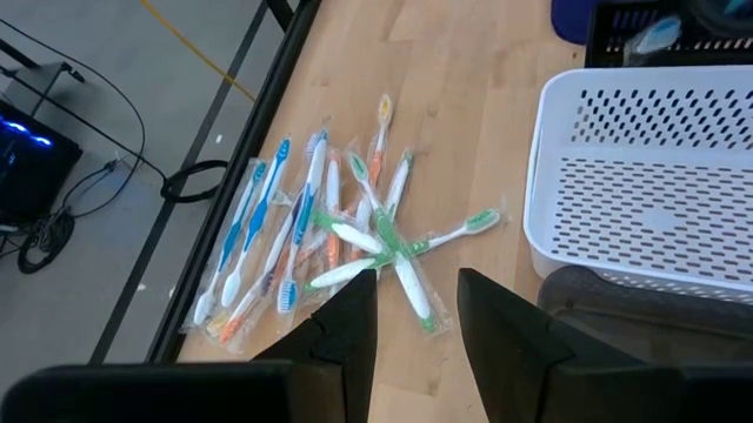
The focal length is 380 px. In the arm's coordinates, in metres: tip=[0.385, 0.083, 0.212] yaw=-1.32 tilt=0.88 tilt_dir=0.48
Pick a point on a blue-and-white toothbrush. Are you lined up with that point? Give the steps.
Blue-and-white toothbrush: at (288, 288)
Where the gripper would land, going straight down: (469, 369)
Error right in the image ≈ -0.148 m
Error up in the image ≈ 0.071 m
Image right, in the arm's axes = (cos(yaw), sin(yaw)) = (cos(-1.32), sin(-1.32)) = (0.248, -0.969)
Image up, in the arm's axes = (-sin(yaw), cos(yaw)) = (0.969, 0.248)
Move = error right × image right + error up × image up = -0.148 × (0.248, -0.969) + 0.071 × (0.969, 0.248) = (0.032, 0.161) m
New position = tip + move = (0.385, 0.083) + (0.032, 0.161) = (0.417, 0.244) m
Distance to move = √(0.032² + 0.161²) = 0.164 m
Lined up (within 0.02 m)? 0.164 ≥ 0.02, so no
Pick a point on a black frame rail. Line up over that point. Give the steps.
Black frame rail: at (162, 353)
Where the gripper would land, going straight down: (469, 369)
Error right in the image ≈ -0.280 m
Error up in the image ≈ 0.023 m
Image right, in the arm's axes = (cos(yaw), sin(yaw)) = (cos(-1.32), sin(-1.32)) = (0.248, -0.969)
Image up, in the arm's axes = (-sin(yaw), cos(yaw)) = (0.969, 0.248)
Move = error right × image right + error up × image up = -0.280 × (0.248, -0.969) + 0.023 × (0.969, 0.248) = (-0.047, 0.277) m
New position = tip + move = (0.385, 0.083) + (-0.047, 0.277) = (0.338, 0.360) m
Distance to move = √((-0.047)² + 0.277²) = 0.281 m
Lined up to begin with (within 0.02 m)? 0.281 ≥ 0.02, so no
